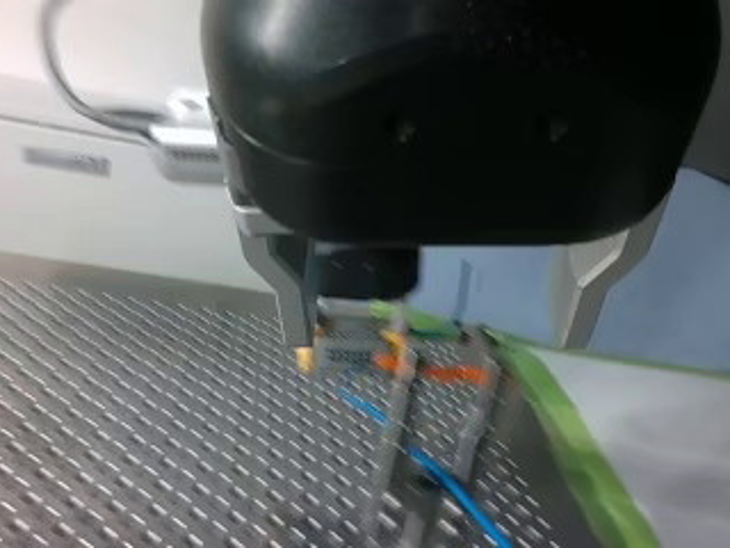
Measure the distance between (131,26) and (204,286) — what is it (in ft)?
1.81

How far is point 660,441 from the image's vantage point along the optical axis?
55.3 cm

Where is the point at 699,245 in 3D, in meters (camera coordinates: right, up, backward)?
(0.460, 0.039, -0.947)

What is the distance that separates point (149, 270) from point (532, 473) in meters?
0.78

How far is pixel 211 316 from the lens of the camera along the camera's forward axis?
591 millimetres

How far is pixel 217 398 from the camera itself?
47.1cm

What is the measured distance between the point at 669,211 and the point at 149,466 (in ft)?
2.87

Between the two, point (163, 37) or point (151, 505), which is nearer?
point (151, 505)

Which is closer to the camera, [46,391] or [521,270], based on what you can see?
[46,391]

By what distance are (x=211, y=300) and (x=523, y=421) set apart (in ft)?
0.95

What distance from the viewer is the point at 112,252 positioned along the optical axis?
106.9 cm

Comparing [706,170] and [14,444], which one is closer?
[14,444]

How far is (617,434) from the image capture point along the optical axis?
0.55 metres

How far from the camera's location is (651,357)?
75.5 centimetres

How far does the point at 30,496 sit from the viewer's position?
349 mm

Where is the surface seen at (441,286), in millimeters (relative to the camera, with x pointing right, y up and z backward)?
(86, -14, -778)

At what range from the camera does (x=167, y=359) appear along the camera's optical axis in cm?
50.5
